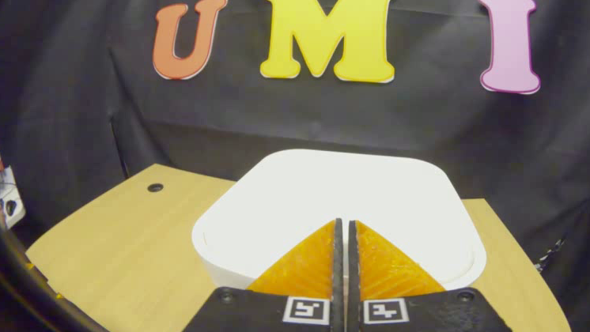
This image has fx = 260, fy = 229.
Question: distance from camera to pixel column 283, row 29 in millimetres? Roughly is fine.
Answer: approximately 560 mm

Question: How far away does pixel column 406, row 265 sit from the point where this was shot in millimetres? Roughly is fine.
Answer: approximately 100 mm

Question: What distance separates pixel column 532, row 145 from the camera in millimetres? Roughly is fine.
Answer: approximately 449 mm

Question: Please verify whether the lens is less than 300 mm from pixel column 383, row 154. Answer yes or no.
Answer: no

